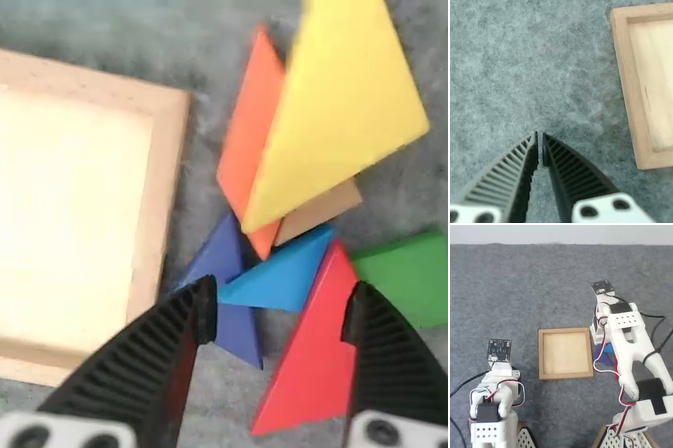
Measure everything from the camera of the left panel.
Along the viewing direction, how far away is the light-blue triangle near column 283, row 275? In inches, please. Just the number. 5.8
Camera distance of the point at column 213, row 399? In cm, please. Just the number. 18.1
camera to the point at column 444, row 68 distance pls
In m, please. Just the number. 0.133
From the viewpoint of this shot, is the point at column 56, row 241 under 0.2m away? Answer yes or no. Yes
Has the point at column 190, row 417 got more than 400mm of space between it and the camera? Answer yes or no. No
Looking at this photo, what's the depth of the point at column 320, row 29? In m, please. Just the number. 0.119
